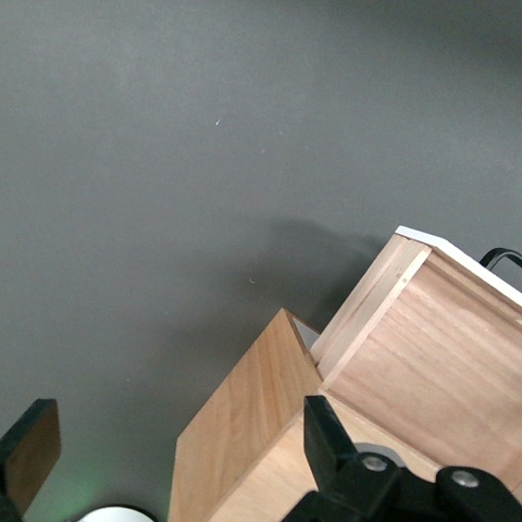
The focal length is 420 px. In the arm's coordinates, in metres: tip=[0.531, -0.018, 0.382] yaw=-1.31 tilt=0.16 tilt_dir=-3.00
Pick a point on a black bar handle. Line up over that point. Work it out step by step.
Black bar handle: at (495, 255)
Going straight down, the gripper lands at: (207, 238)
Error right in the image ≈ 0.274 m
Error up in the image ≈ 0.010 m (as if seen from straight overhead; perspective puts the point's pixel below the landing spot)
Image right, in the arm's axes = (cos(yaw), sin(yaw)) = (cos(-1.31), sin(-1.31)) = (0.258, -0.966)
Image up, in the arm's axes = (-sin(yaw), cos(yaw)) = (0.966, 0.258)
Move = error right × image right + error up × image up = 0.274 × (0.258, -0.966) + 0.010 × (0.966, 0.258) = (0.080, -0.262) m
Goal = tip + move = (0.531, -0.018) + (0.080, -0.262) = (0.611, -0.280) m
Length of the move = √(0.080² + (-0.262)²) = 0.274 m
Already lined up (within 0.02 m)? 0.274 ≥ 0.02, so no
